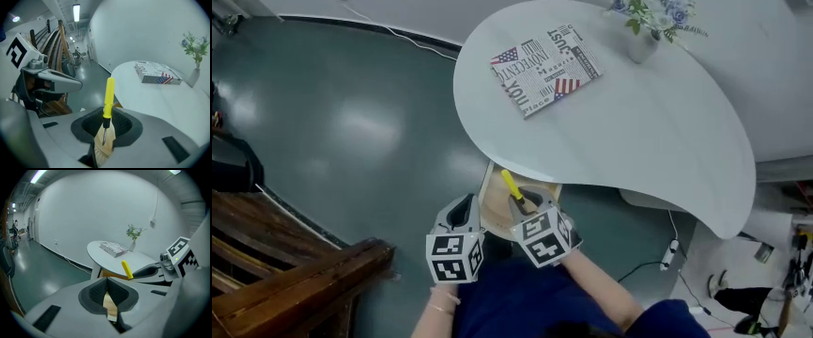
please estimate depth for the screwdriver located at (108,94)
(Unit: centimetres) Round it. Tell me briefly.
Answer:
Its depth is about 11 centimeters.
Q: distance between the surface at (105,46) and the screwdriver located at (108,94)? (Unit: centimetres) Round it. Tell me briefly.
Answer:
It comes to 157 centimeters.
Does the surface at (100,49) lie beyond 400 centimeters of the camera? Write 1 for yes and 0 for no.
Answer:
0
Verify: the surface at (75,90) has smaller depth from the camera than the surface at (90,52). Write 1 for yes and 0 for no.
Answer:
1
